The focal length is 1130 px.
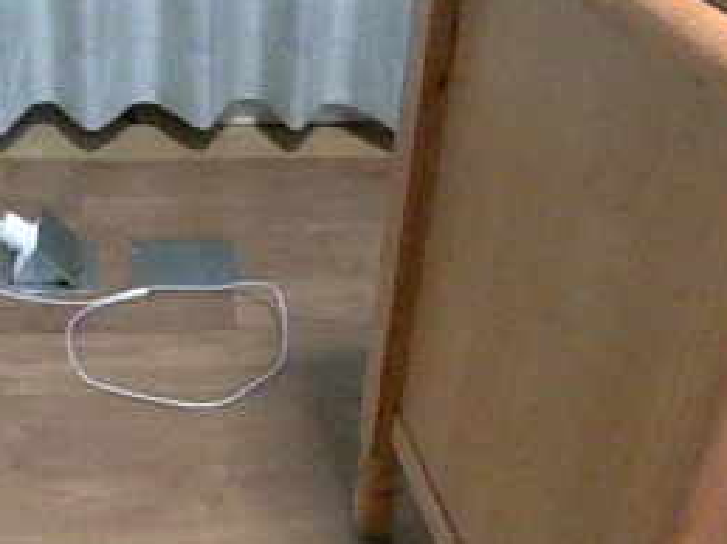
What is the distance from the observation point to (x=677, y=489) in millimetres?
437

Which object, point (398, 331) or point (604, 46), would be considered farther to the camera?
point (398, 331)

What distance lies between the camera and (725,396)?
16.00 inches

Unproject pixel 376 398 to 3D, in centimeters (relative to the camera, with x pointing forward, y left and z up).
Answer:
(87.6, -0.9, -9.9)

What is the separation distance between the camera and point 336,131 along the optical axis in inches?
70.35

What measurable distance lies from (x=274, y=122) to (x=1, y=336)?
0.71 metres

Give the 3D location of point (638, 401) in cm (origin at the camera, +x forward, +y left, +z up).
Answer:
(46.7, -11.0, -5.3)

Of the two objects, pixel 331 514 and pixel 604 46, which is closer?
pixel 604 46

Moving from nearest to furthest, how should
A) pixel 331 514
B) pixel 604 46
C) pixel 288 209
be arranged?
pixel 604 46, pixel 331 514, pixel 288 209

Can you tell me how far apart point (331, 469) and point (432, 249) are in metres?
0.34

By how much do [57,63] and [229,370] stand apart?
676 mm

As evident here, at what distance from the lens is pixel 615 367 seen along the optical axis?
48.6 centimetres

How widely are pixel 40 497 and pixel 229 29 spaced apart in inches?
35.15

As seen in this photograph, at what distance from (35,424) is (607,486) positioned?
0.69 meters

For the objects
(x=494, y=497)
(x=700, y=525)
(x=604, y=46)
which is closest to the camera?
(x=700, y=525)

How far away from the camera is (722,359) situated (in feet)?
1.33

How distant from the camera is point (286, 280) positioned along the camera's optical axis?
1368mm

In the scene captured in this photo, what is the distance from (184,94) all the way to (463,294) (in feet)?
3.53

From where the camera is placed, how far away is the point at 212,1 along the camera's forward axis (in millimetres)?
1625

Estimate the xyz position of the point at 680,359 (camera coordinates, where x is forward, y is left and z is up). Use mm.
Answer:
(431, -116, -33)

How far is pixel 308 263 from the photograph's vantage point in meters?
1.41

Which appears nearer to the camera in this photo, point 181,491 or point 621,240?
point 621,240

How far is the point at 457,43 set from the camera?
691 millimetres
